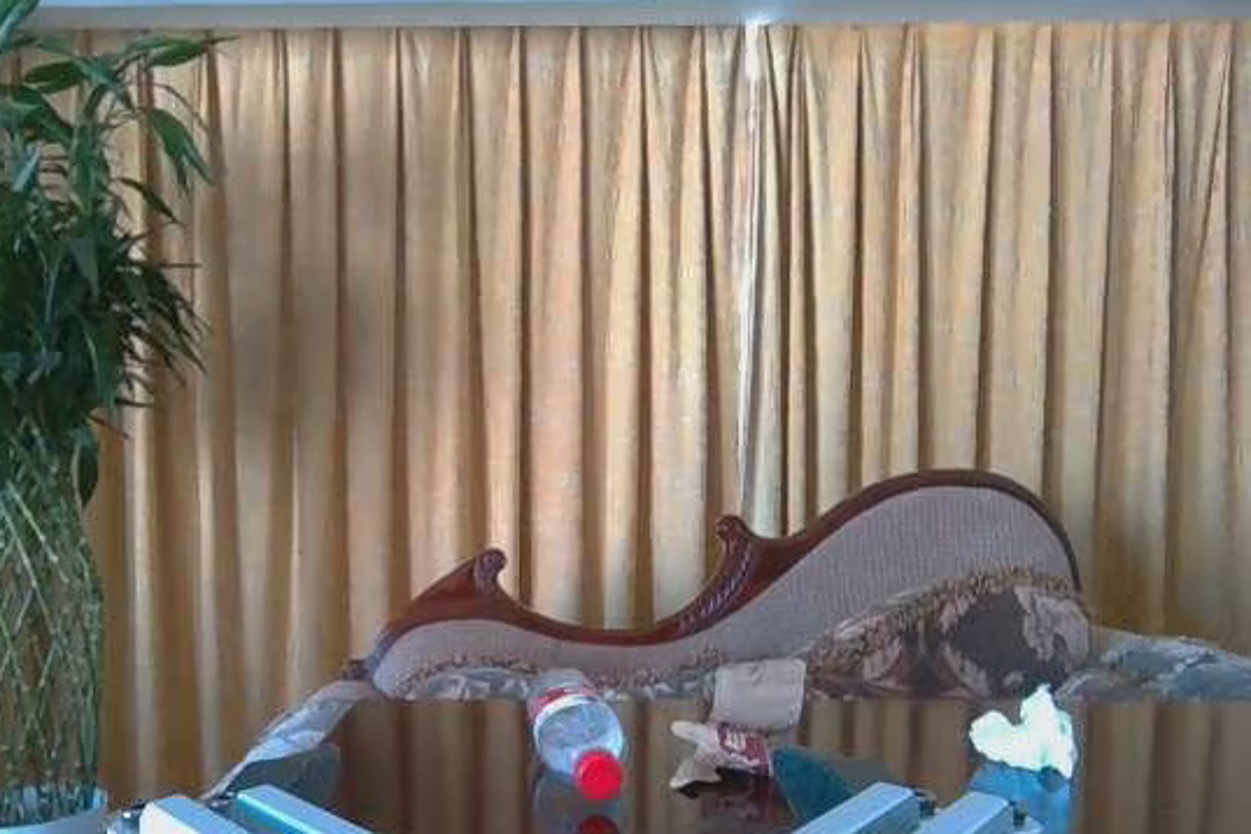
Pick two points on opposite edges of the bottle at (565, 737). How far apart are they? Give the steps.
Real size ≈ 7.1 cm
Edge pixels: (534, 743), (621, 727)
Apparent size = √((621 − 534)² + (743 − 727)²) = 88 px
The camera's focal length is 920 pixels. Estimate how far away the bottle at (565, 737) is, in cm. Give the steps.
Distance from the camera = focal length × real size / apparent size = 920 × 7.1 / 88 = 74.2 cm
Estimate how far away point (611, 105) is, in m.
2.596
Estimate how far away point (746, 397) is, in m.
2.622
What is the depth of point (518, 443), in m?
2.651
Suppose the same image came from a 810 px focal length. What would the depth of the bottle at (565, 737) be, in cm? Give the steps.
Distance from the camera = focal length × real size / apparent size = 810 × 7.1 / 88 = 65.4 cm
